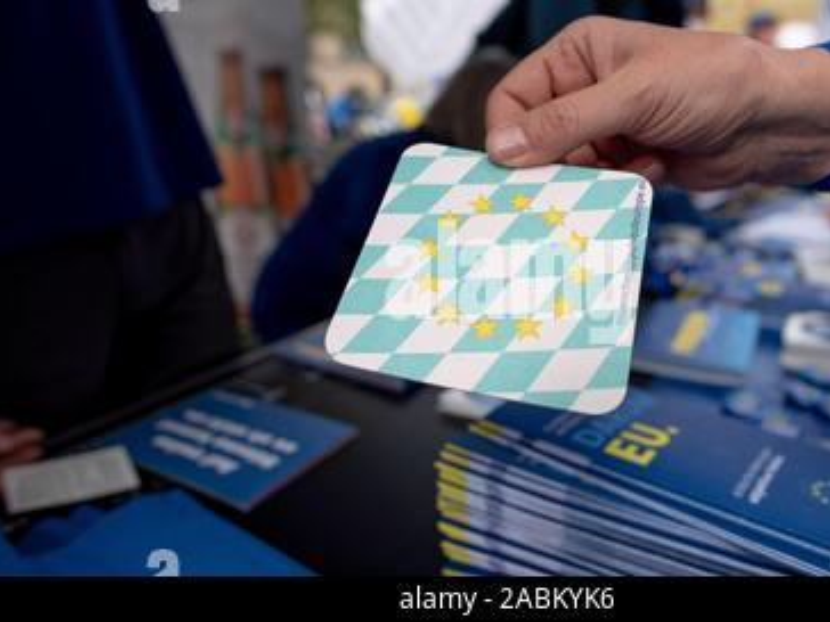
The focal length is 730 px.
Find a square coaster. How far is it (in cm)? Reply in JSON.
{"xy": [500, 281], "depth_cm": 23.6}
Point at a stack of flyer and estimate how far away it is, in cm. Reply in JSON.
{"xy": [664, 500], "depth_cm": 25.2}
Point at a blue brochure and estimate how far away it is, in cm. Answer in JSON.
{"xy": [735, 479], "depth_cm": 26.6}
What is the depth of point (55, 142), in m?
0.44
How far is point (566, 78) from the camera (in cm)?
31.4
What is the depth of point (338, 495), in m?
0.35
